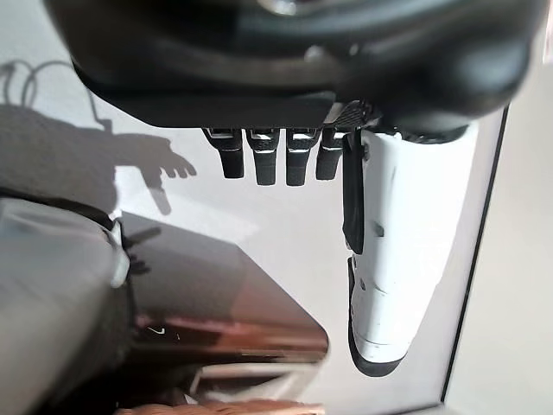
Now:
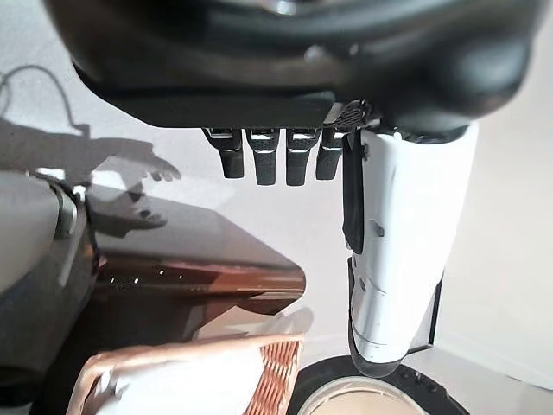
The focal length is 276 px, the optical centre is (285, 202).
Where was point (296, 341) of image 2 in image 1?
[314, 413]
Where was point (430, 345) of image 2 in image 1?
[441, 403]
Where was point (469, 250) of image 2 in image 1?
[490, 307]
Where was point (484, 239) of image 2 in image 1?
[507, 297]
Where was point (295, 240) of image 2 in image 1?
[311, 281]
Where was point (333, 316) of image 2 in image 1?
[341, 363]
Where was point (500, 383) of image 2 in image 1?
out of view
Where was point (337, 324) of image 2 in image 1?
[345, 372]
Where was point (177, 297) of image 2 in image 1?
[202, 358]
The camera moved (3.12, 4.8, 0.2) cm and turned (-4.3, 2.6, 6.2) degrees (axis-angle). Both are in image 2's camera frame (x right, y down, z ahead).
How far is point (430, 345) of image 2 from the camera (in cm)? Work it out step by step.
Same point in image 1: (441, 403)
Lens distortion: small
Corrected for the turn = (441, 403) rotated by (4.3, -2.6, -6.2) degrees = (436, 353)
Shift in y = 353 - 345 = 8 px, too small to triangulate
Estimated depth ≈ 138.3 cm
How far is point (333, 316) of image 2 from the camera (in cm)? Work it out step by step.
Same point in image 1: (341, 363)
Lens distortion: small
Corrected for the turn = (341, 363) rotated by (4.3, -2.6, -6.2) degrees = (341, 329)
Shift in y = 329 - 316 = 13 px
Pixels from centre = 329 - 202 = 127 px
Depth = (focal length * move down - pixels from centre * move ahead) / shift = (276 * 4.8 - 127 * 0.2) / 13 = (1324.8 - 25.4) / 13 = 1299.4 / 13 = 100.0 cm
